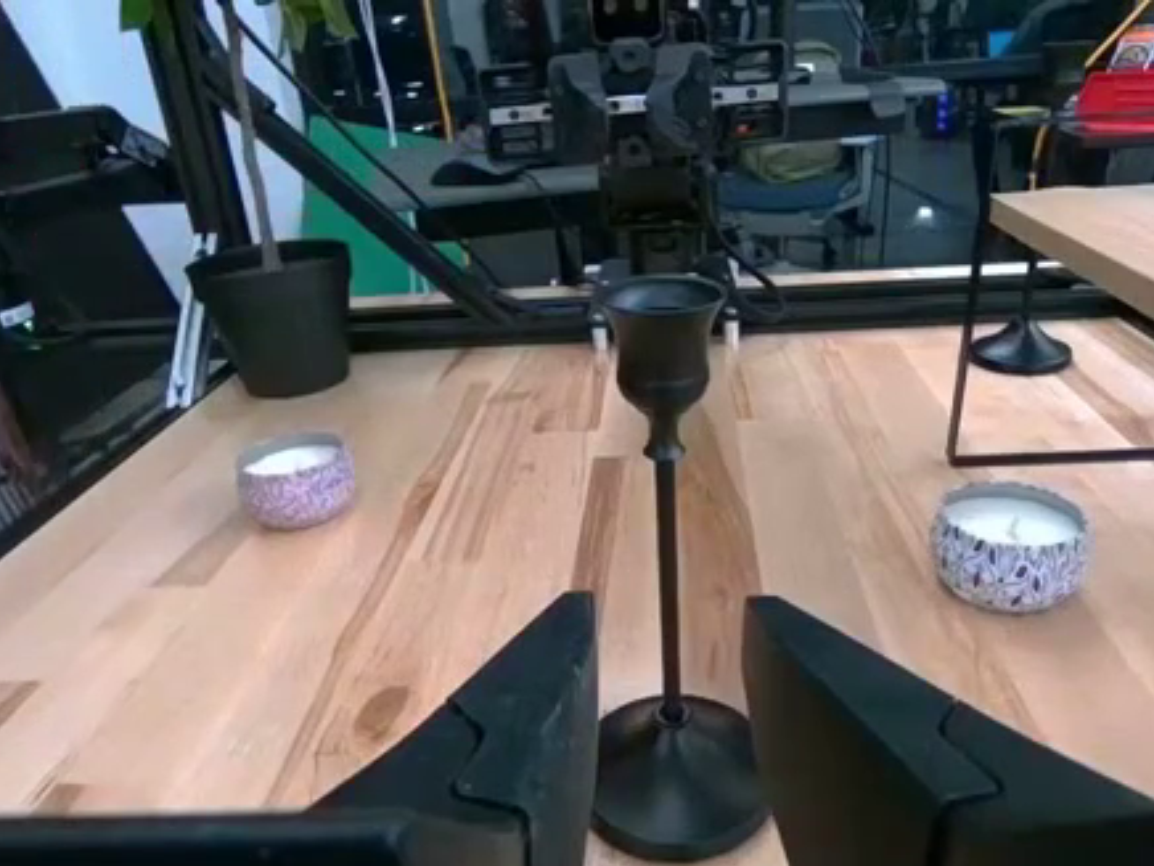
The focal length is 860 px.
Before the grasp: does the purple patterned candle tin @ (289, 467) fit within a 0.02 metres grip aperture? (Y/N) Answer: N
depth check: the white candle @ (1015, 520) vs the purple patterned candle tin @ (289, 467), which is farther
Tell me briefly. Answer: The purple patterned candle tin is further away.
